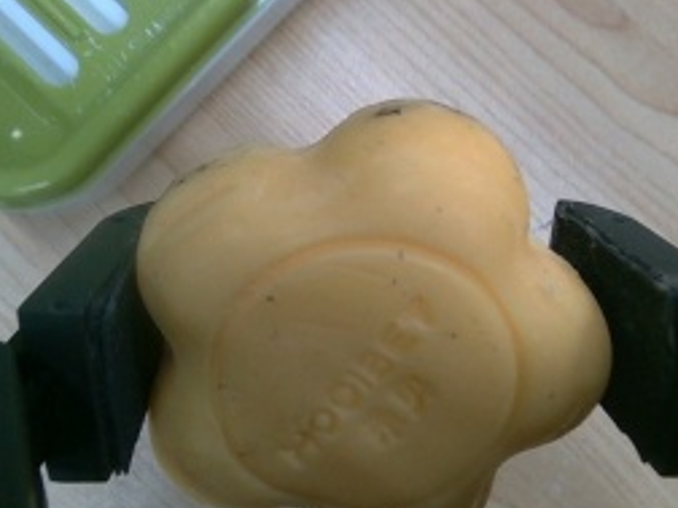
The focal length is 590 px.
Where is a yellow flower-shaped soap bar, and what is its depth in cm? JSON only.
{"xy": [388, 334], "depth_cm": 5.9}
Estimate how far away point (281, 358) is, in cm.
6.1
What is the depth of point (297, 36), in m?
0.15
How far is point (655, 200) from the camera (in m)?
0.15
